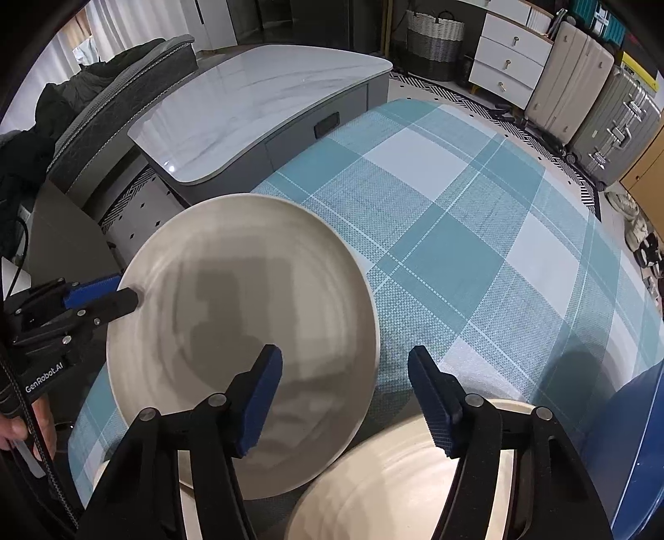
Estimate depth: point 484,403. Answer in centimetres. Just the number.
7.0
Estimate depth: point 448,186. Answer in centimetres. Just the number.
19.3
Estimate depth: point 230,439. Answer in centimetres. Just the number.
6.1
